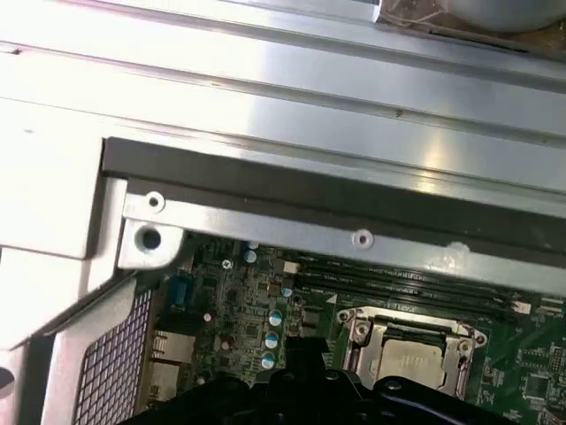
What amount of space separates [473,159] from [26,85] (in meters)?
0.326

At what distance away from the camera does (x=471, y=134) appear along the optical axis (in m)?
0.259

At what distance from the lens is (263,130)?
0.834 ft

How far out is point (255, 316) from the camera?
0.775 feet

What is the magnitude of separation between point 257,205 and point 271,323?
162 mm

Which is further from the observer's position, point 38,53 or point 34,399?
point 38,53

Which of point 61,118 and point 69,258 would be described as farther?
point 61,118

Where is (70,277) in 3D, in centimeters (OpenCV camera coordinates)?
(-5.1, 1.5, 8.4)

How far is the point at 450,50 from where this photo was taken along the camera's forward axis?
0.257 metres

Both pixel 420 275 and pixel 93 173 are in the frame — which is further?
pixel 420 275

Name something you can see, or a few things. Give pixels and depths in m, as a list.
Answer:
- cpu [415,361]: 0.230 m

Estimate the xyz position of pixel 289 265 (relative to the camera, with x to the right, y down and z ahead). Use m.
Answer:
(0.005, 0.029, 0.218)

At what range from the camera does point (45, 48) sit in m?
0.243

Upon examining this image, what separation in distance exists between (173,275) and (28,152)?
0.512 ft

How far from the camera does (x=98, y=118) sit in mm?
247

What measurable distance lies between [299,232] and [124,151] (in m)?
0.044

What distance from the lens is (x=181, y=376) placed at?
0.726ft

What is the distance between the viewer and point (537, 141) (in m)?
0.261
